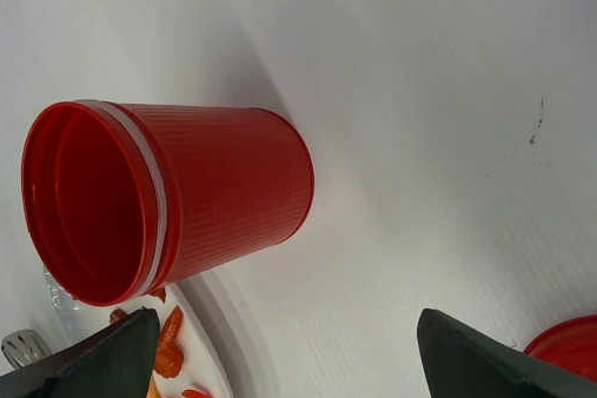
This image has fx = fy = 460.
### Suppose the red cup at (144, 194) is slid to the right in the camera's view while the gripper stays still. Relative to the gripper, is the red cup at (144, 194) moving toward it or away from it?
toward it

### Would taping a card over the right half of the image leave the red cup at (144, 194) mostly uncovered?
yes

